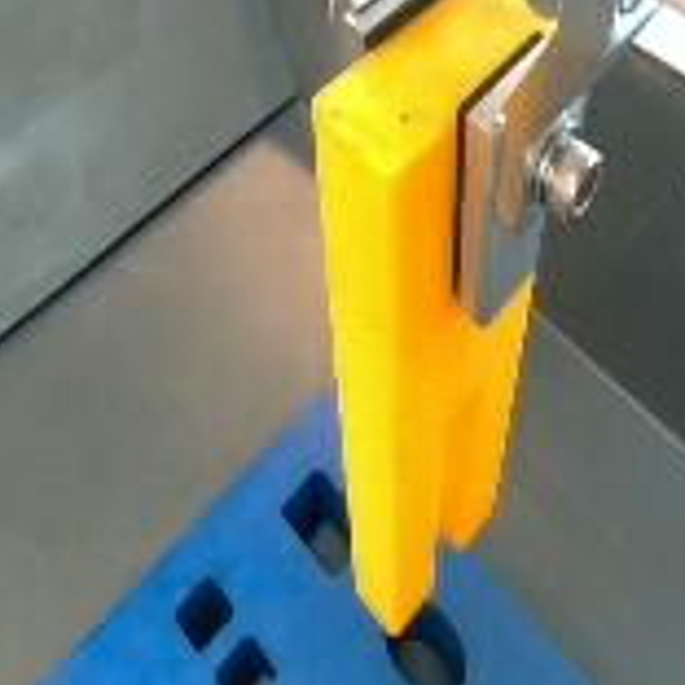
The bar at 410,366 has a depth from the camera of 15.1 cm.
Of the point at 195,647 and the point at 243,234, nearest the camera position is the point at 195,647.
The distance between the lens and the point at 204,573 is 34.9 cm.
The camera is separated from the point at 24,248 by 49.3 cm.
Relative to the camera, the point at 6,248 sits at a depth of 48.7 cm.
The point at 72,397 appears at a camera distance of 46.5 cm.
